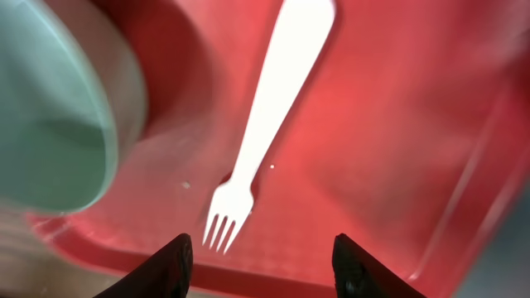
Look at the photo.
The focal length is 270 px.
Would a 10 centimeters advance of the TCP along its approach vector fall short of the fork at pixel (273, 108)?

No.

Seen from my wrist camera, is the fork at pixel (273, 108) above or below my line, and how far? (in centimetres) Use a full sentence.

On the wrist cam picture, the fork at pixel (273, 108) is away from where the fingers aim, vertically, by 3.5 centimeters up.

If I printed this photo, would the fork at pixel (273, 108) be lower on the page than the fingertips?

No.

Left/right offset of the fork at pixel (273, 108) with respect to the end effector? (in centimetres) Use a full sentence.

The lateral shift required before the jaws line up with the fork at pixel (273, 108) is 0.5 centimeters to the right.

